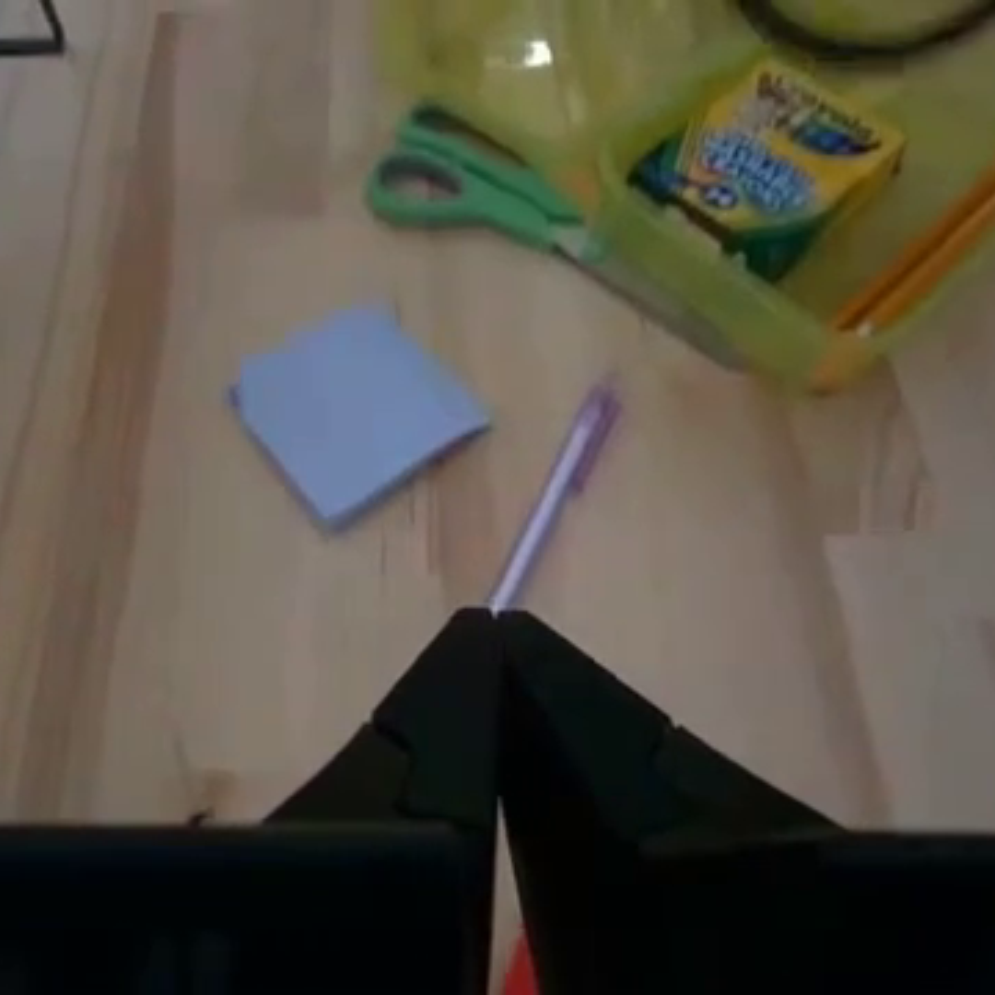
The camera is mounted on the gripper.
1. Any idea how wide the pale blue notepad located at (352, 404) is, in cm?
7.5 centimeters
